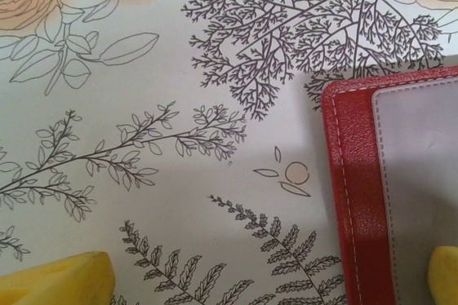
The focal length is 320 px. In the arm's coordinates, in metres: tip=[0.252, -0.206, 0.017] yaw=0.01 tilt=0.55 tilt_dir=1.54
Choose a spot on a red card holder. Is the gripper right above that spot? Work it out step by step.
Red card holder: at (353, 143)
Spot straight below the gripper: (269, 259)
Gap right in the picture ≈ 0.026 m
Gap up in the picture ≈ 0.036 m
Picture right, in the arm's axes = (cos(yaw), sin(yaw)) = (cos(0.01), sin(0.01)) = (1.000, 0.010)
Picture up, in the arm's axes = (-sin(yaw), cos(yaw)) = (-0.010, 1.000)
Move = gap right × picture right + gap up × picture up = 0.026 × (1.000, 0.010) + 0.036 × (-0.010, 1.000) = (0.026, 0.036) m
New position = tip + move = (0.252, -0.206) + (0.026, 0.036) = (0.278, -0.170) m
Length of the move = √(0.026² + 0.036²) = 0.044 m
Lined up (within 0.02 m)? 0.044 ≥ 0.02, so no
